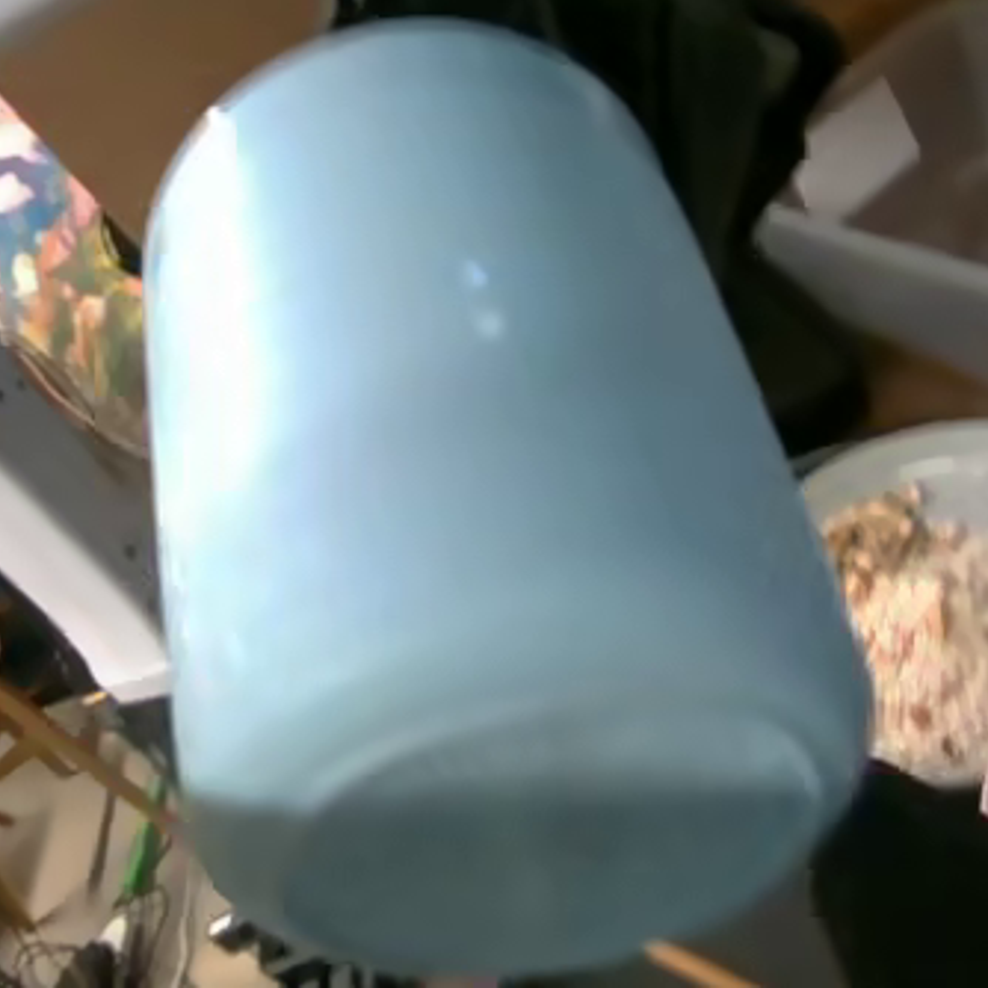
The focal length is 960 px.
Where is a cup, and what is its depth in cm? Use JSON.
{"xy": [465, 486], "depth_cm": 7.3}
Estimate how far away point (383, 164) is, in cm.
9.7
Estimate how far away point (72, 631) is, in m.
0.443
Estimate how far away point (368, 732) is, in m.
0.069
